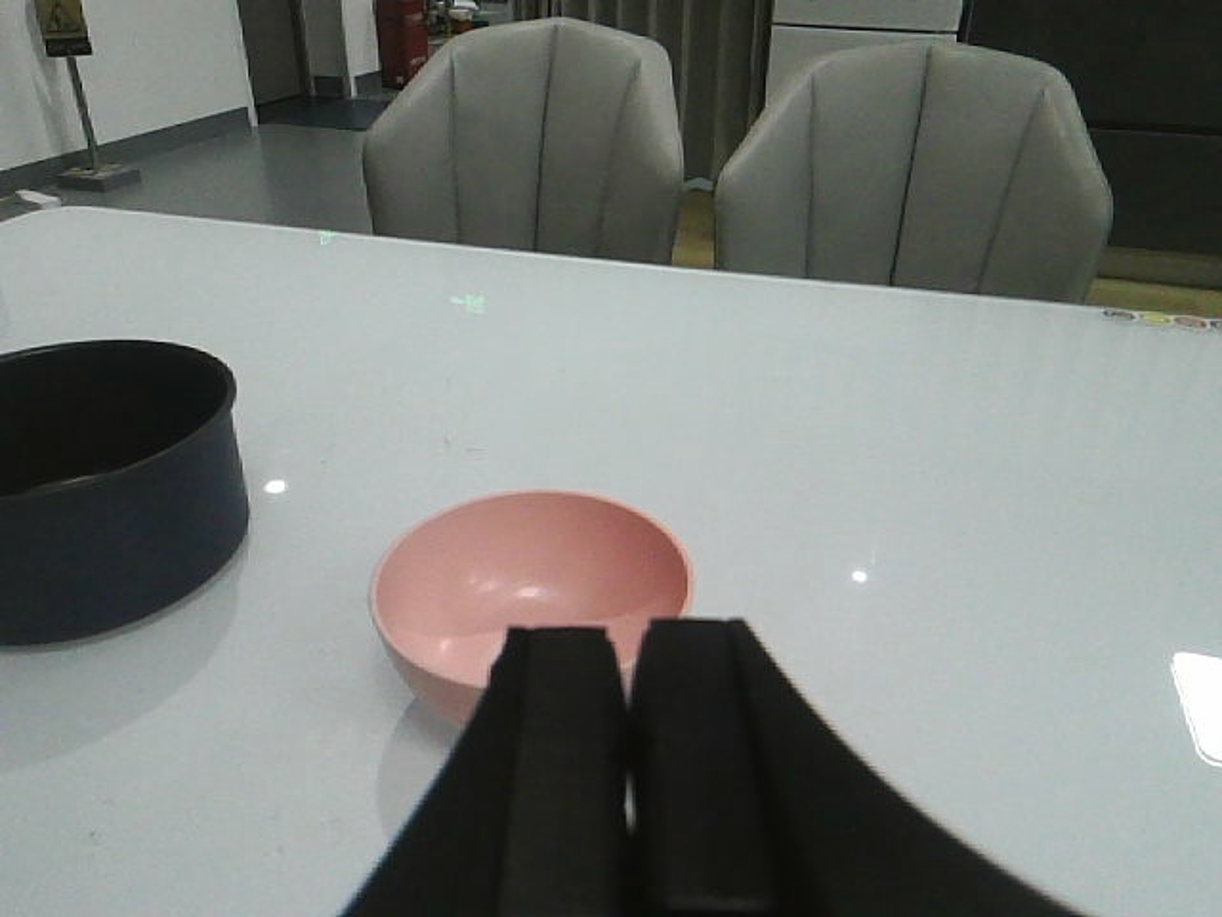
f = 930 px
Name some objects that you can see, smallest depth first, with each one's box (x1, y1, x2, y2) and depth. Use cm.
- black pot: [0, 340, 248, 644]; 41.3 cm
- pink bowl: [370, 491, 691, 722]; 41.7 cm
- gray chair: [716, 42, 1111, 302]; 119.1 cm
- gray chair: [363, 17, 684, 264]; 132.6 cm

